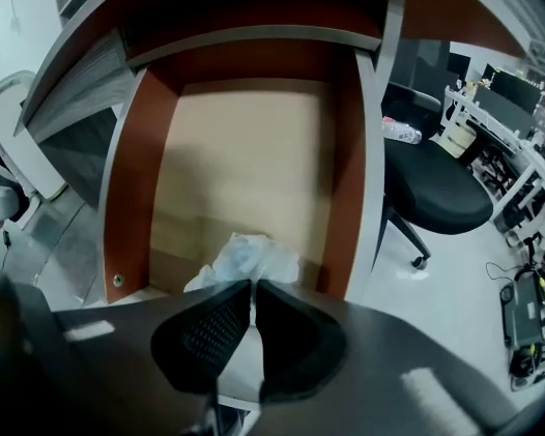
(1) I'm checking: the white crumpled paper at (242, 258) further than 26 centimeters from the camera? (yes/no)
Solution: No.
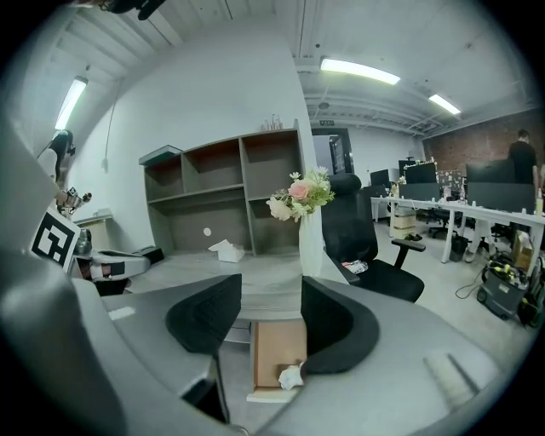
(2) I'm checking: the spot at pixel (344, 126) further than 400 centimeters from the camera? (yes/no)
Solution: No.
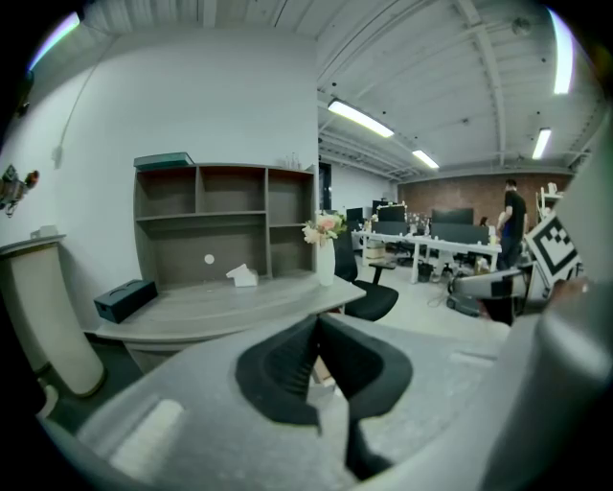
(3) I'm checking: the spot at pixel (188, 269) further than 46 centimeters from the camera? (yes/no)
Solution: Yes.
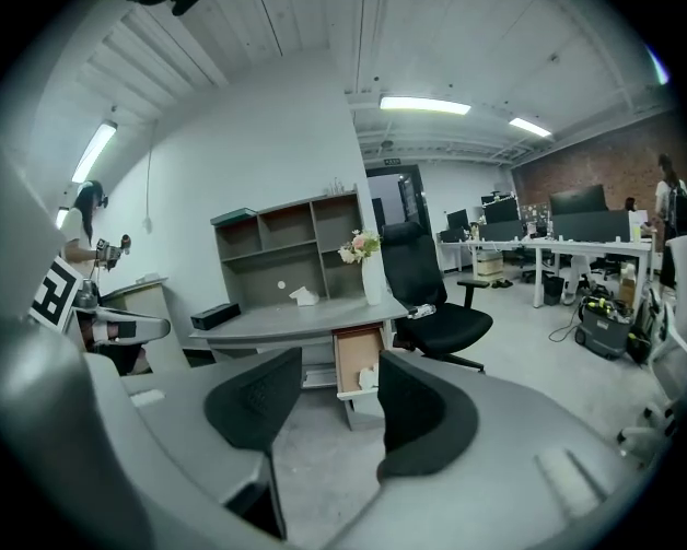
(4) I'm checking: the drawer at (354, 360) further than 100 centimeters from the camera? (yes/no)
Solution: No.
